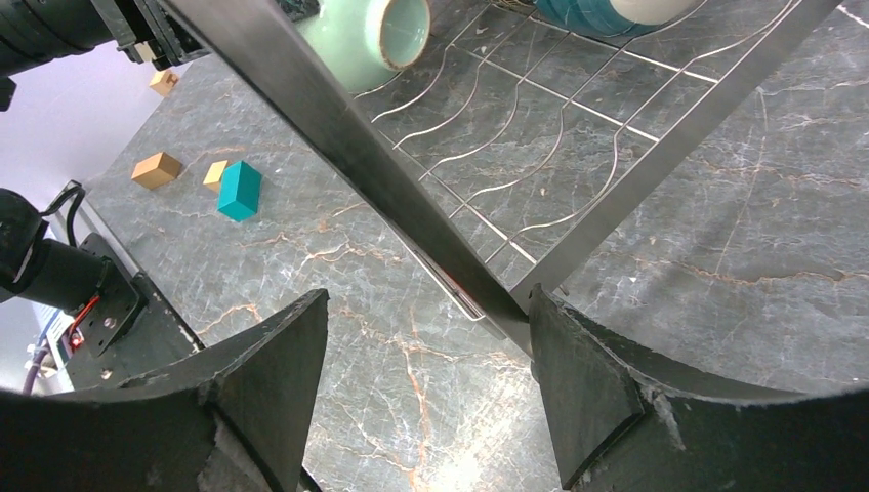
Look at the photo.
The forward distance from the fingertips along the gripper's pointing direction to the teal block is 23.1 centimetres.
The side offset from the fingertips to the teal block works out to 17.7 centimetres left.
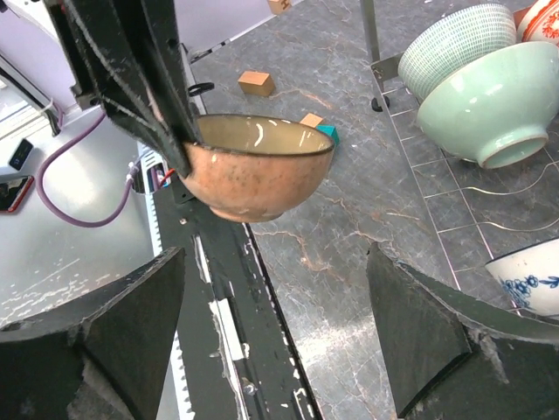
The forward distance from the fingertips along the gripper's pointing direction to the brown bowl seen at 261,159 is 9.7 centimetres.
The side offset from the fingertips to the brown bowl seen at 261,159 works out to 1.0 centimetres left.
